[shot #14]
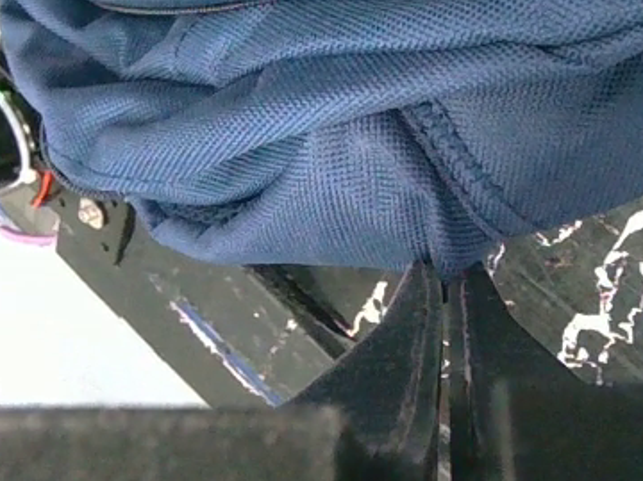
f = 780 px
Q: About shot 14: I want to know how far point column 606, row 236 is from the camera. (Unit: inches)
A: 10.0
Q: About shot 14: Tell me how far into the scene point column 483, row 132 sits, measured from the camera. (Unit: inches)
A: 4.6
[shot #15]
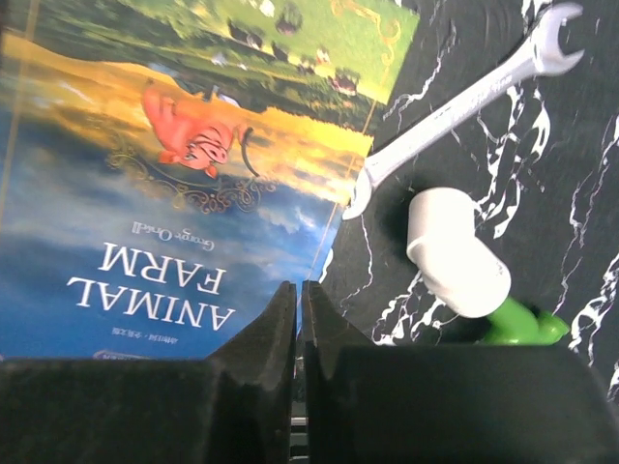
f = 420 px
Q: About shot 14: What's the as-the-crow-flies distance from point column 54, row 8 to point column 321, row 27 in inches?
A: 3.2
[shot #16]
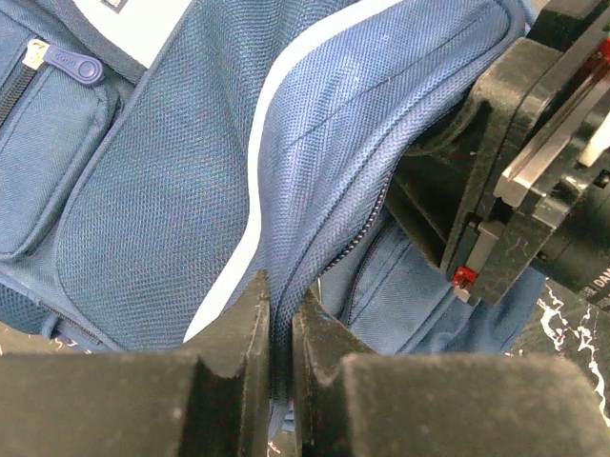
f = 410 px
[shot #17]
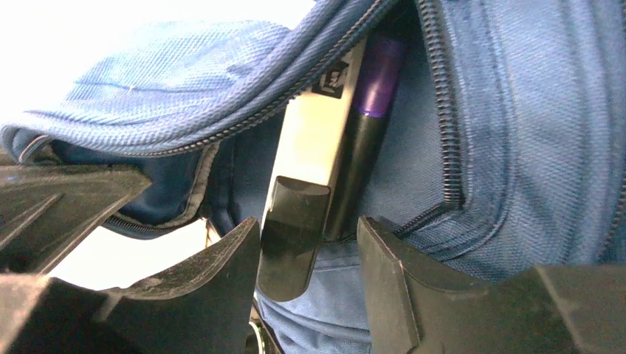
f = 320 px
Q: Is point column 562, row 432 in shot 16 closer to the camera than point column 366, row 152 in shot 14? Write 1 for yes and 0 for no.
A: 1
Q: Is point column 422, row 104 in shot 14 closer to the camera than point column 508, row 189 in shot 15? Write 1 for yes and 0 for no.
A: 1
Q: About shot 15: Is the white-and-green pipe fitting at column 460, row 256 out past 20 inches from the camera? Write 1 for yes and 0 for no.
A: 0
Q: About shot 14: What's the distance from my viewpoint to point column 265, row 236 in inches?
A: 5.7
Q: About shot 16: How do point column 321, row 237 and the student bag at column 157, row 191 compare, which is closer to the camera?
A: point column 321, row 237
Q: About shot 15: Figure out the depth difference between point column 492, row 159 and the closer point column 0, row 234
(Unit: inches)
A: 3.1
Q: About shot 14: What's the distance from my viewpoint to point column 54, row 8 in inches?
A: 6.9
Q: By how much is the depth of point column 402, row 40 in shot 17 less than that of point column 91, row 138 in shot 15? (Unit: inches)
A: 1.7
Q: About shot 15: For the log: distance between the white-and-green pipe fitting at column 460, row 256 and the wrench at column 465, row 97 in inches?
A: 3.3
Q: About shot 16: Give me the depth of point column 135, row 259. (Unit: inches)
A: 7.3
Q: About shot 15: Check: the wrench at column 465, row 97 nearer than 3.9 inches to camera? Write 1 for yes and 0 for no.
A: 0
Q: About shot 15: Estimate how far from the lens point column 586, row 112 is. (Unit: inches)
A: 9.8
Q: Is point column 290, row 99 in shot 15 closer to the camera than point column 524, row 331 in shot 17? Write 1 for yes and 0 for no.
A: 0
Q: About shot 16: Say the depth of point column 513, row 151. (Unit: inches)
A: 4.1
